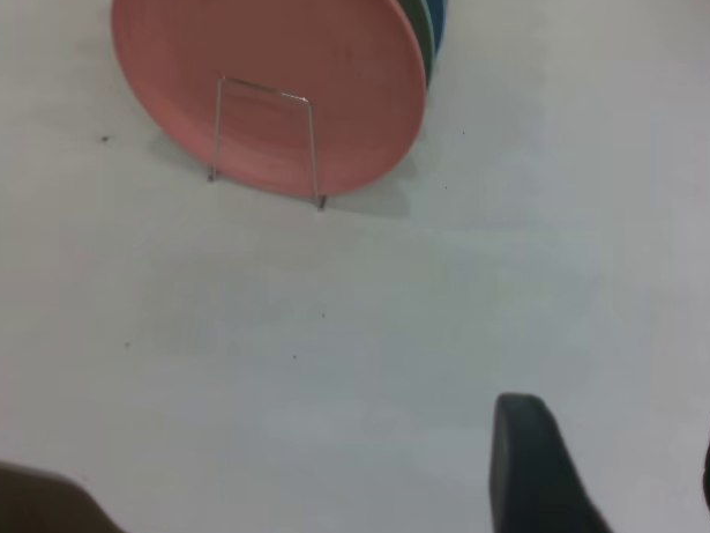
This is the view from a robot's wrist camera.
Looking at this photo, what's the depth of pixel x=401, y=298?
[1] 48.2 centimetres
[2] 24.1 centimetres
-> 1
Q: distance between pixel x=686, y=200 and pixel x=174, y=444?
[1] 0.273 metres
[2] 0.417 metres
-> 2
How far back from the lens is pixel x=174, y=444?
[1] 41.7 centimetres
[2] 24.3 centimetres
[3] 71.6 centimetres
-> 1
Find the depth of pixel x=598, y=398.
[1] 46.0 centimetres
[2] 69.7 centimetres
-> 1
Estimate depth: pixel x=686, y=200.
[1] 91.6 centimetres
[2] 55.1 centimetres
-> 2
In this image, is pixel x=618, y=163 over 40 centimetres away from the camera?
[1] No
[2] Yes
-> 2
